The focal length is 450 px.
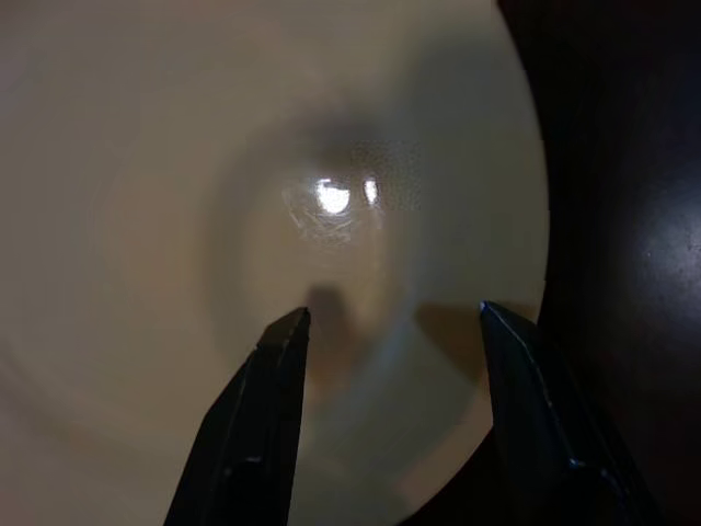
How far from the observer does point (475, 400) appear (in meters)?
0.11

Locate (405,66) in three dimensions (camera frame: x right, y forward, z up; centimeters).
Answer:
(1.2, 10.4, 4.4)

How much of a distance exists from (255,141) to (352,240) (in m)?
0.04

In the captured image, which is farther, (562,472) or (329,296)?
(329,296)

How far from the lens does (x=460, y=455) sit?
0.11 meters

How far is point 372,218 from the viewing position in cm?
12.2

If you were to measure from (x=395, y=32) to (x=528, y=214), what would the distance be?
0.167ft

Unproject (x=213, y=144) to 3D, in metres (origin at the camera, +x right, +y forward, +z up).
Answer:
(-0.039, 0.126, 0.032)

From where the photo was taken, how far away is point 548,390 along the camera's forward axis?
7.4cm

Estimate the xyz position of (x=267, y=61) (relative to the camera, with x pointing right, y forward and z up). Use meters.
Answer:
(-0.022, 0.118, 0.051)

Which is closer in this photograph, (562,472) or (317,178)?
(562,472)

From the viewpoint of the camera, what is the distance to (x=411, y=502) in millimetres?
105

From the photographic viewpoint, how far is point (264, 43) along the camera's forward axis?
11.6cm

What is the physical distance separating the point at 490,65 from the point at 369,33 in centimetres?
3.0

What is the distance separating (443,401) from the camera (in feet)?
0.37

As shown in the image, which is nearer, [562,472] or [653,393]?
[562,472]

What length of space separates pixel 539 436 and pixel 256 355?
52 millimetres

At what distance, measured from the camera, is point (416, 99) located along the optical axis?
0.345 ft

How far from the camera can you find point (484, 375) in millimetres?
105

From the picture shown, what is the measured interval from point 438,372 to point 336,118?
7.1cm

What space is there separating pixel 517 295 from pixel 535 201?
22mm
